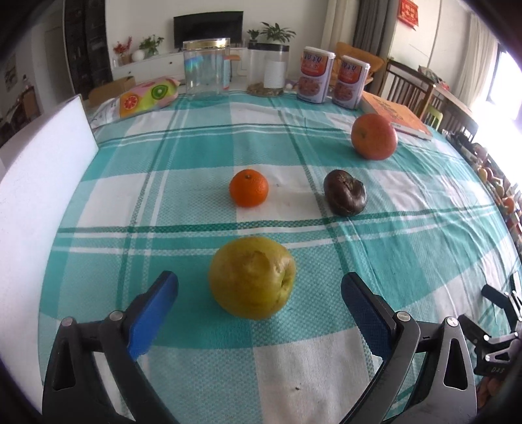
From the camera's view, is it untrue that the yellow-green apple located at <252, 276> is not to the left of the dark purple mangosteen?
Yes.
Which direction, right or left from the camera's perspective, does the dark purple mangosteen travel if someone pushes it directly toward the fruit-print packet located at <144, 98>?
Left.
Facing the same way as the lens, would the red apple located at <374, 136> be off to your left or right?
Right.
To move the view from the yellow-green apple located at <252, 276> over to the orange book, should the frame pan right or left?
Right.
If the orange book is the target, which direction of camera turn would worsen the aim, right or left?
Left.
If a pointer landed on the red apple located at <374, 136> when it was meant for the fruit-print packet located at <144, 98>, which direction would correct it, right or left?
Left.
